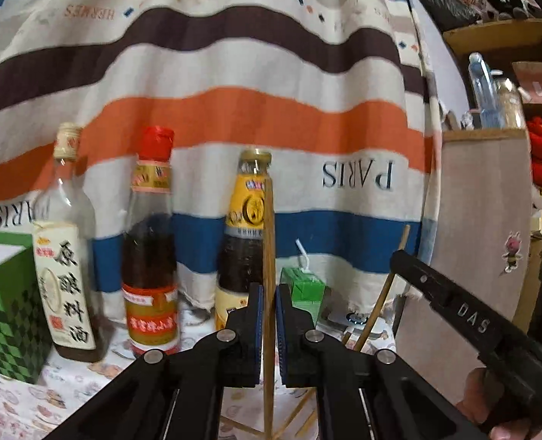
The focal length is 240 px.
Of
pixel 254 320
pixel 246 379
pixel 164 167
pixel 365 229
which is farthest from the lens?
pixel 365 229

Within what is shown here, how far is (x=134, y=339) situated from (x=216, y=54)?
32.7cm

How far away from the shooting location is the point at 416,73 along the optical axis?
0.283 m

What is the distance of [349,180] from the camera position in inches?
11.47

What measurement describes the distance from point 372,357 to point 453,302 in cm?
4.9

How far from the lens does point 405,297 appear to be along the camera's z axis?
13.29 inches

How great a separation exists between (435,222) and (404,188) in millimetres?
100

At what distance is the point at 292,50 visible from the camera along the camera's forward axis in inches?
9.41

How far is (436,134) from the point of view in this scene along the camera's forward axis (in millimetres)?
277

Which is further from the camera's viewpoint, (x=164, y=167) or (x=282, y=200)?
(x=282, y=200)

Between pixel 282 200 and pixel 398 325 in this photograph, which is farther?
pixel 398 325

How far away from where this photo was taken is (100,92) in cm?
19.0

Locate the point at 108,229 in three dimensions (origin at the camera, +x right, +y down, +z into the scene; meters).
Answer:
(-0.166, 0.009, 0.199)

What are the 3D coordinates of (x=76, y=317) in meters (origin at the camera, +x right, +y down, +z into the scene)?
(-0.197, 0.096, 0.160)

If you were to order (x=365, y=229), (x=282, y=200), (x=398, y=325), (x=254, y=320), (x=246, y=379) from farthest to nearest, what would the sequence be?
(x=398, y=325)
(x=282, y=200)
(x=365, y=229)
(x=254, y=320)
(x=246, y=379)

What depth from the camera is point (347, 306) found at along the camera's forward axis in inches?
10.69

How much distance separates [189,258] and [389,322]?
0.355 m

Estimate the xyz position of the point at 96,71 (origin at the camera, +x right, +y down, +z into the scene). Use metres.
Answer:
(-0.222, -0.196, 0.191)

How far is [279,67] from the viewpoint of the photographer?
23.5 centimetres

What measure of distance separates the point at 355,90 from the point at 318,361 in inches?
12.09

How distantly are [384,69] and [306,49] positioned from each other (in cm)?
10.6

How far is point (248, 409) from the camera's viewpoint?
224 millimetres

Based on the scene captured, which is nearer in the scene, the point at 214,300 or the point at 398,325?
the point at 214,300
